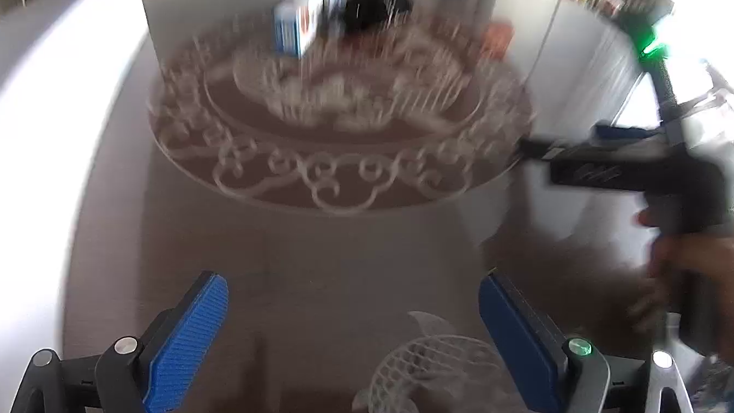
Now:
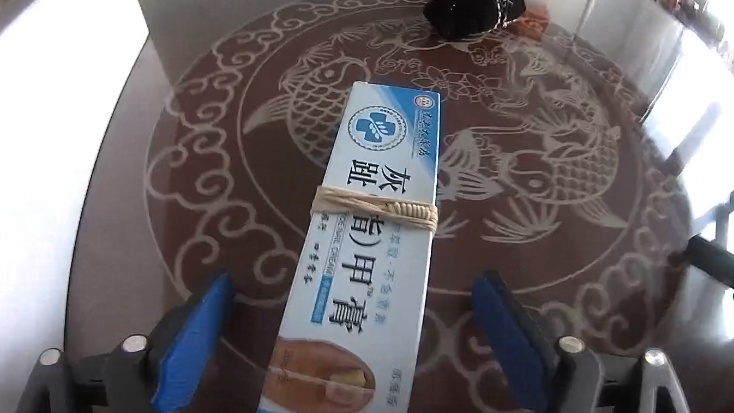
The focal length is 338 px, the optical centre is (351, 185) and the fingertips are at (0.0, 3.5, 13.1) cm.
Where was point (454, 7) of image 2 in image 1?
[359, 7]
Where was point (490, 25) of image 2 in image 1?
[385, 23]
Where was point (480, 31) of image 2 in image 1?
[379, 28]
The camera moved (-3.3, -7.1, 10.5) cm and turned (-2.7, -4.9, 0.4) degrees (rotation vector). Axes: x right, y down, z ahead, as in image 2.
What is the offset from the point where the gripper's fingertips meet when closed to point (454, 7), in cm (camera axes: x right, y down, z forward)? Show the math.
Match in image 1: (359, 7)
Lens distortion: too large to triangulate
Depth ≈ 19.2 cm
Right of the camera ≈ 6.8 cm
Down from the camera ≈ -11.7 cm
From the fingertips = (right, down, depth) - fingertips = (6.8, -11.7, 19.2) - (0.0, 3.5, 13.1) = (6.8, -15.2, 6.1) cm
Between the fingers? no
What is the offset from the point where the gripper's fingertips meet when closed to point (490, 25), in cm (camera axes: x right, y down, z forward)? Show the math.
Match in image 1: (385, 23)
Lens distortion: too large to triangulate
Depth ≈ 19.9 cm
Right of the camera ≈ 9.6 cm
Down from the camera ≈ -11.0 cm
From the fingertips = (right, down, depth) - fingertips = (9.6, -11.0, 19.9) - (0.0, 3.5, 13.1) = (9.6, -14.5, 6.8) cm
Between the fingers? no
